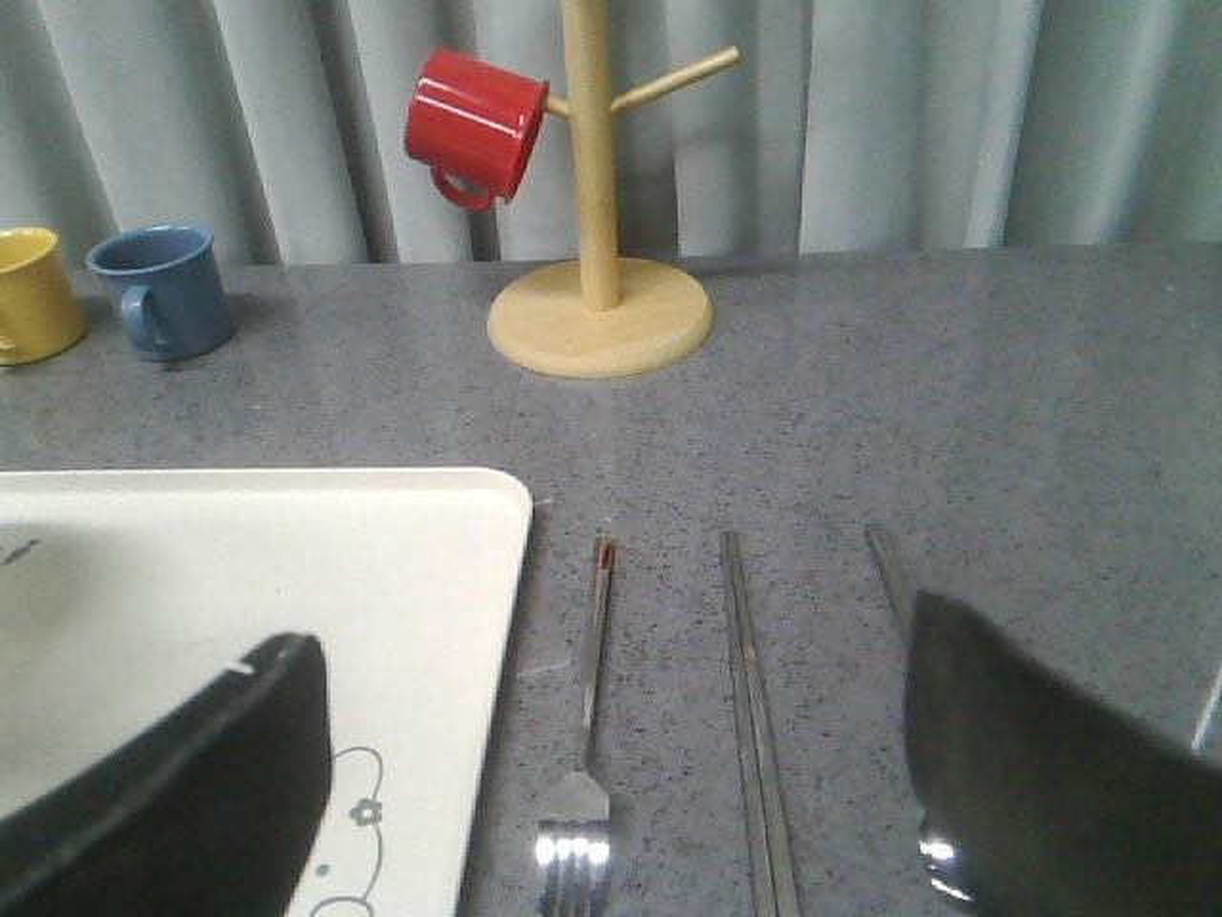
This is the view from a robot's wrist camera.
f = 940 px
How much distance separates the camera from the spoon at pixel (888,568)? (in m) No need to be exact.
Around 0.42 metres.
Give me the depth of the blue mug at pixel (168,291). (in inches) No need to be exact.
It's about 23 inches away.
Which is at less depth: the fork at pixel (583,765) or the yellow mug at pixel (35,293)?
That would be the fork.
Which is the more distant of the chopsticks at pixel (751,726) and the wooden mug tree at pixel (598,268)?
The wooden mug tree, it's more distant.
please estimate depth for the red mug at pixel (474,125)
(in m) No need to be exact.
About 0.52 metres.
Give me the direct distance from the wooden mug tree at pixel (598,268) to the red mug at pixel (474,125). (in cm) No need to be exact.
~12 centimetres
